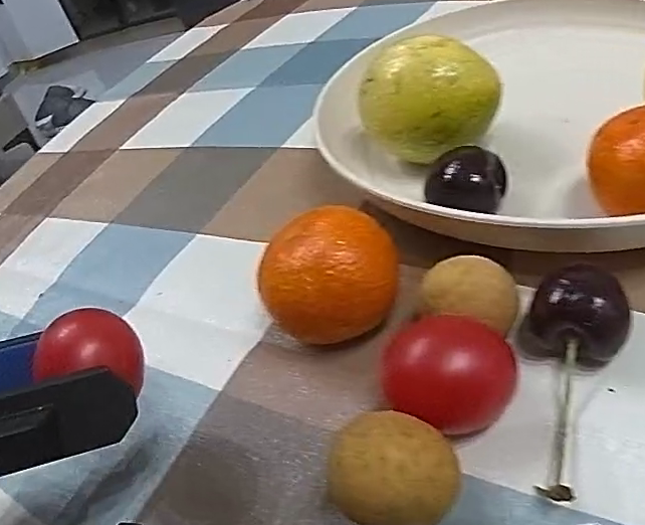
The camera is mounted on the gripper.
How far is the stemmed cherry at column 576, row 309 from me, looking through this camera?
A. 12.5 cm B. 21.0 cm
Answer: A. 12.5 cm
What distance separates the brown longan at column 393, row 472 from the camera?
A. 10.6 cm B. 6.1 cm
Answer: A. 10.6 cm
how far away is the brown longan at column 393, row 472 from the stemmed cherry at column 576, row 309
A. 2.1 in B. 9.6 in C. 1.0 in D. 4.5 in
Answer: A. 2.1 in
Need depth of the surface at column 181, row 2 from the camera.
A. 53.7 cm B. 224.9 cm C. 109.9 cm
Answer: B. 224.9 cm
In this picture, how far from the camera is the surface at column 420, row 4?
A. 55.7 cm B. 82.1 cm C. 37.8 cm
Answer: C. 37.8 cm
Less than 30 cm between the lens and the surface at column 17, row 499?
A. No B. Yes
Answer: B. Yes
